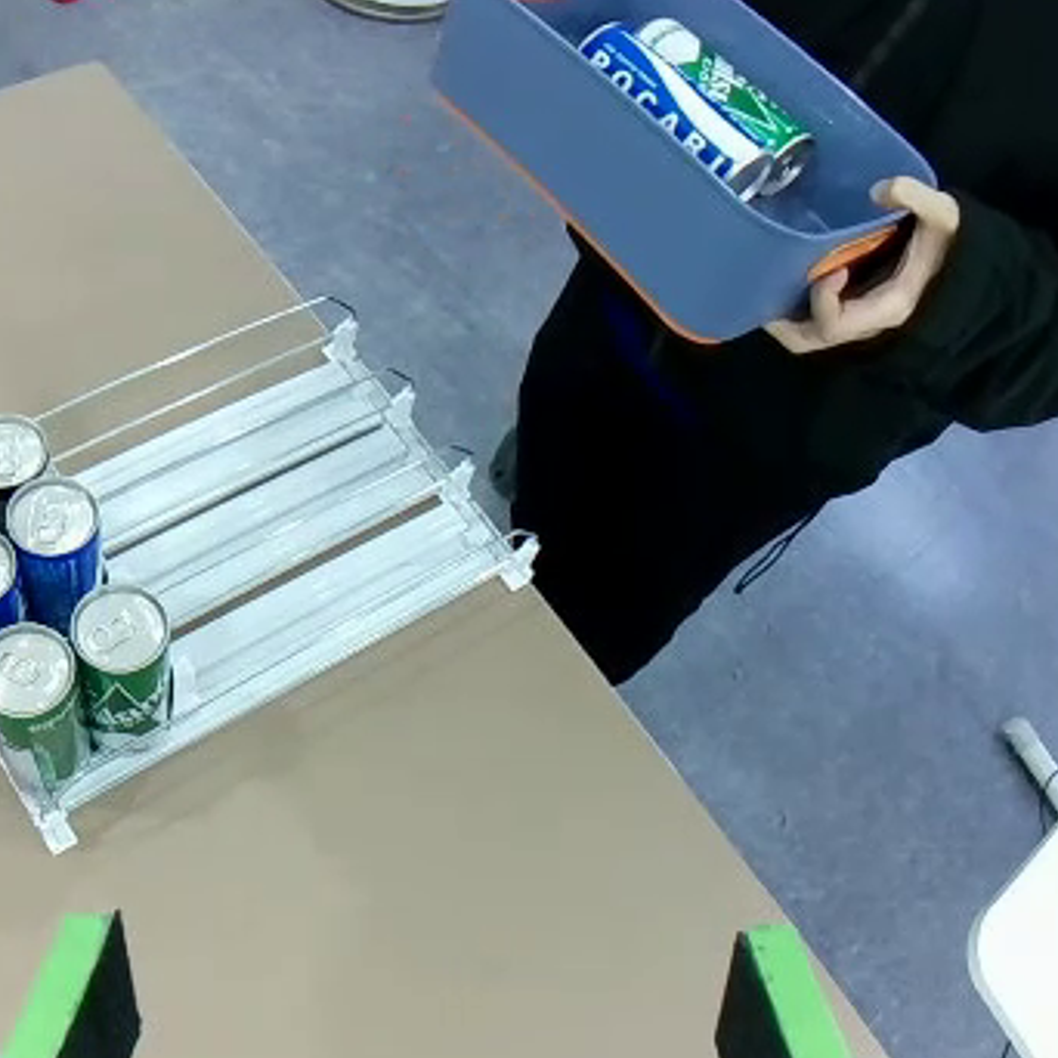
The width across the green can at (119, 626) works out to 2 in.
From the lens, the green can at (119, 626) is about 22 in away.
